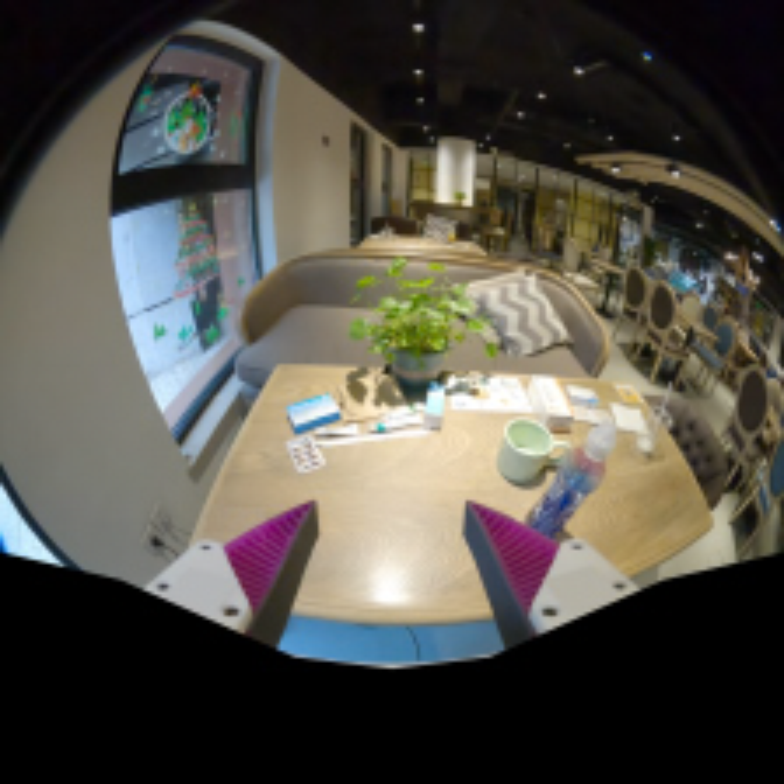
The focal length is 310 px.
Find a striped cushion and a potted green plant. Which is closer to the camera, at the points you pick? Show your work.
Striped cushion: pixel (523, 316), depth ≈ 139.6 cm
Potted green plant: pixel (418, 323), depth ≈ 64.5 cm
Compare the depths: 64.5 < 139.6
Closer: potted green plant
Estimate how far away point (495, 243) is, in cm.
507.4
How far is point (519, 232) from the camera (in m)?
5.55
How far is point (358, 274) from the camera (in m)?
1.62
